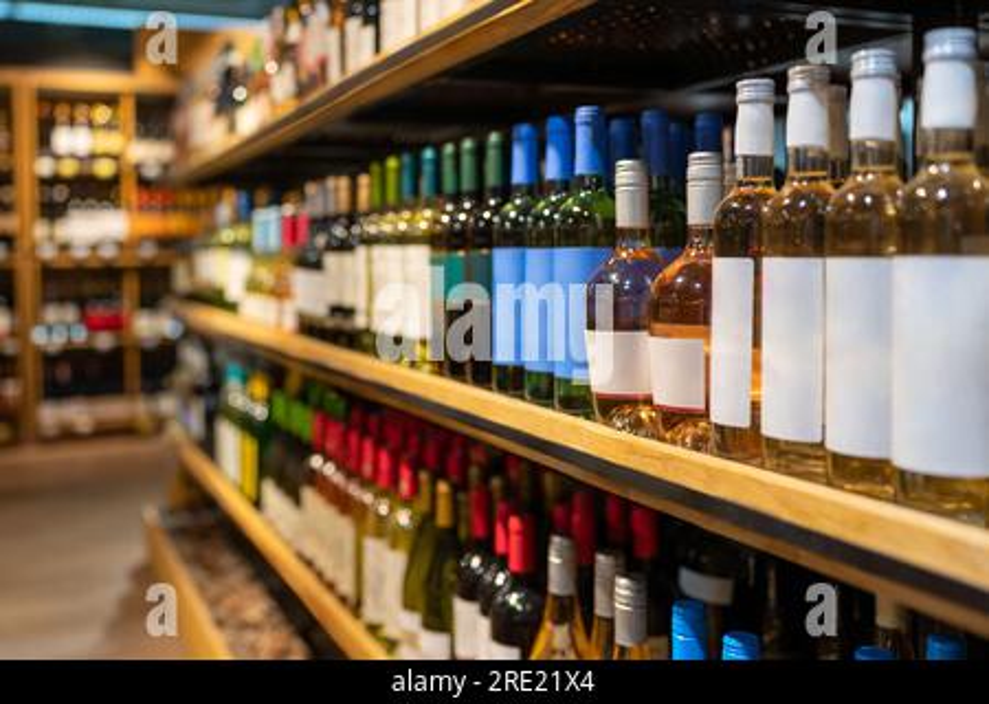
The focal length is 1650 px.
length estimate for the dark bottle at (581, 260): 0.9 ft
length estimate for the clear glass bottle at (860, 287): 1.0 ft
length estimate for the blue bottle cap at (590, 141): 0.2 ft
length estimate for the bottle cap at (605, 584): 0.2 ft
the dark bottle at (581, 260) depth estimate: 4.9 ft
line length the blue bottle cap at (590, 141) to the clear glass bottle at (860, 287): 1.4 ft
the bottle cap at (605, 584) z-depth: 5.2 ft
